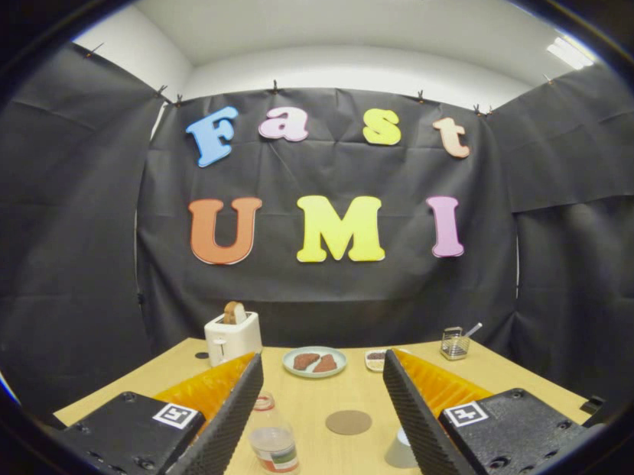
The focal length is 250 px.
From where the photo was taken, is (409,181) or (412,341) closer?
(412,341)

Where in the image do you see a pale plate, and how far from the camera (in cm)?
[314,361], 66.0 cm

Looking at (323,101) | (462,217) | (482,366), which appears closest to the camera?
(482,366)

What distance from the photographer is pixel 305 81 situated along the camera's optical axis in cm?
117.0

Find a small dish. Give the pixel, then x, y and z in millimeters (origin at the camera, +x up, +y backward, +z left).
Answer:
(375, 359), at (-425, -668, -178)

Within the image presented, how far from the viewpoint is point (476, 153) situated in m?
1.071

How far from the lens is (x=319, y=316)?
89.7cm

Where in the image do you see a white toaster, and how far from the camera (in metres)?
(232,335), 0.594 metres

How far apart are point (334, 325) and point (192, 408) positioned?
2.905ft

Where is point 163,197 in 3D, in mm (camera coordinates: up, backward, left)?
(223, -967, 688)

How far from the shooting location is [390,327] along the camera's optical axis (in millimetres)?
905

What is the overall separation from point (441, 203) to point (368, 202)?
0.343 m

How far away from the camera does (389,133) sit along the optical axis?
43.07 inches

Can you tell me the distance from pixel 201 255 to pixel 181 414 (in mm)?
984

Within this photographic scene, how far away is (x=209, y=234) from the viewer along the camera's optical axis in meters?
0.964

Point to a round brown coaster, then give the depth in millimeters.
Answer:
(349, 422), 349 millimeters

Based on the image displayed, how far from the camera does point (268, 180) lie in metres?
1.023

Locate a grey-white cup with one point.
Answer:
[401, 448]

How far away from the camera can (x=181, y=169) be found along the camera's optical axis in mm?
1020

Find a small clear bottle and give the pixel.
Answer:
(271, 435)

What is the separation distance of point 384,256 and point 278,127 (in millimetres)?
824

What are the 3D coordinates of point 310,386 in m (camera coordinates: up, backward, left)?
(-0.413, -0.510, 0.017)

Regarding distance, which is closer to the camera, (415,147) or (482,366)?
(482,366)
